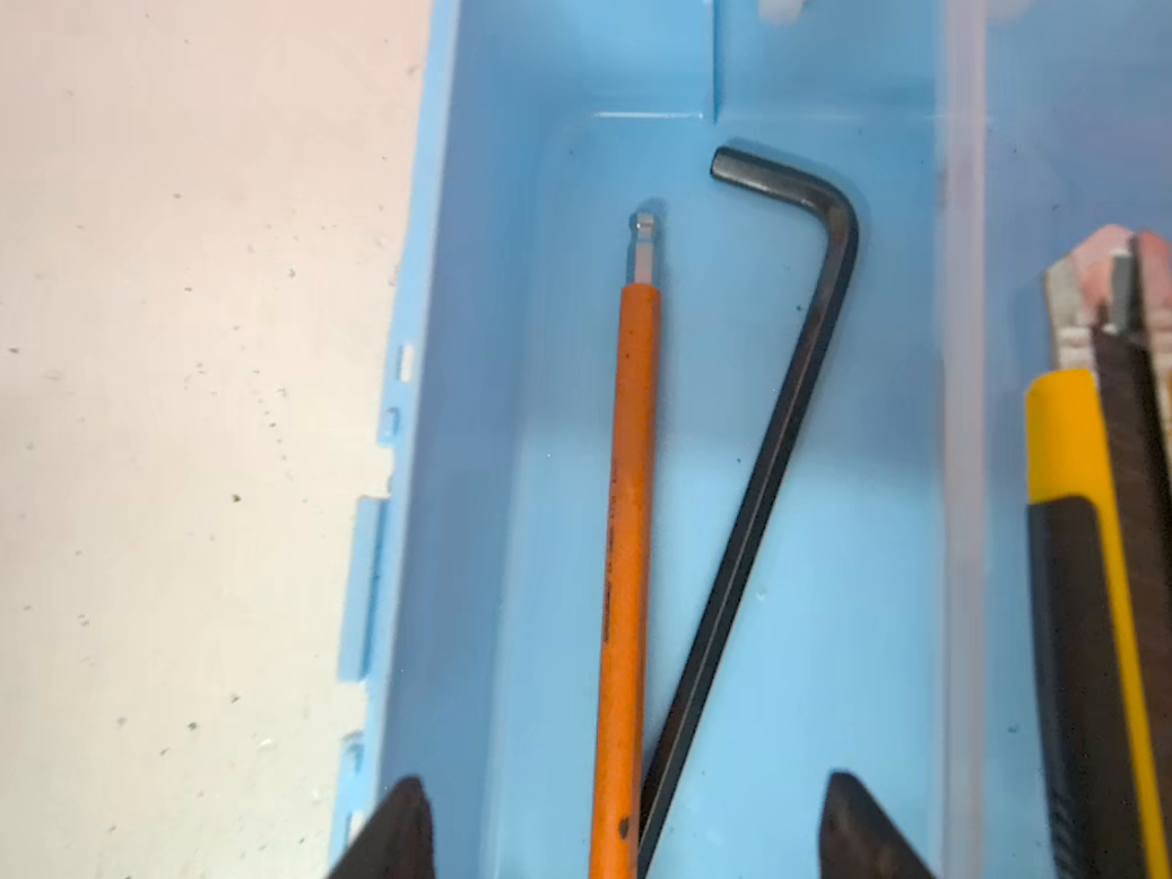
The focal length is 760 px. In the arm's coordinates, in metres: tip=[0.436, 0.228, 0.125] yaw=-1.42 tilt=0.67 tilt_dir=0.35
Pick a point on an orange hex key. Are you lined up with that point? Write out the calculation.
Orange hex key: pixel (621, 729)
Going straight down, the gripper lands at: (667, 673)
Error right in the image ≈ -0.011 m
Error up in the image ≈ -0.011 m
Image right, in the arm's axes = (cos(yaw), sin(yaw)) = (cos(-1.42), sin(-1.42)) = (0.150, -0.989)
Image up, in the arm's axes = (-sin(yaw), cos(yaw)) = (0.989, 0.150)
Move = error right * image right + error up * image up = -0.011 * (0.150, -0.989) + (-0.011) * (0.989, 0.150) = (-0.013, 0.009) m
Target = tip + move = (0.436, 0.228) + (-0.013, 0.009) = (0.423, 0.237) m
Distance to move = sqrt((-0.013)^2 + 0.009^2) = 0.016 m
Lined up (within 0.02 m)? 0.016 < 0.02, so yes
